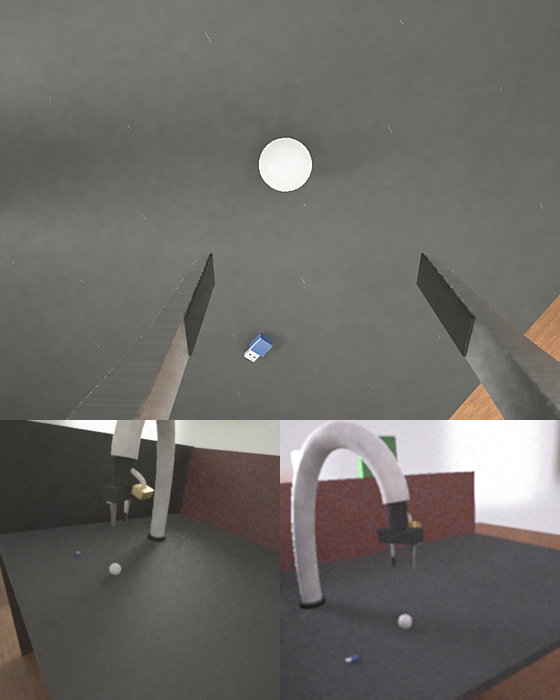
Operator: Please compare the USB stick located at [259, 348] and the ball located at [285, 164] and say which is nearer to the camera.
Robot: the ball
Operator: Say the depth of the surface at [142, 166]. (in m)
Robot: 0.280 m
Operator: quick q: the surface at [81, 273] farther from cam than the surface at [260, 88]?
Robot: yes
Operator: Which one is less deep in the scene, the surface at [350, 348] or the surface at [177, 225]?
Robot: the surface at [177, 225]
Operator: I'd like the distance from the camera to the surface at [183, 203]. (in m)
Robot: 0.291 m
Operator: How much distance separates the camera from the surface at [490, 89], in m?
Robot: 0.262 m
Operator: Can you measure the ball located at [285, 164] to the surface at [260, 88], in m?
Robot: 0.065 m
